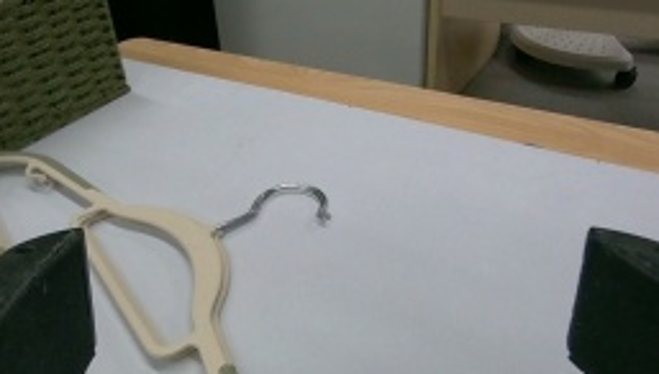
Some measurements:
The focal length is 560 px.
In terms of distance from the camera, does the spot at (657, 93) exceed the spot at (237, 354)? Answer: yep
How far off is the spot at (360, 203) from whoever took this picture, in inches? Answer in a sentence. Answer: In camera coordinates, the spot at (360, 203) has a depth of 14.9 inches.
Camera distance of the spot at (142, 224), in inches? Answer in a sentence. Answer: The spot at (142, 224) is at a depth of 14.6 inches.
Distance of the spot at (416, 78) from the lens, in inches? Answer in a sentence. Answer: Measured from the camera, the spot at (416, 78) is 63.8 inches away.
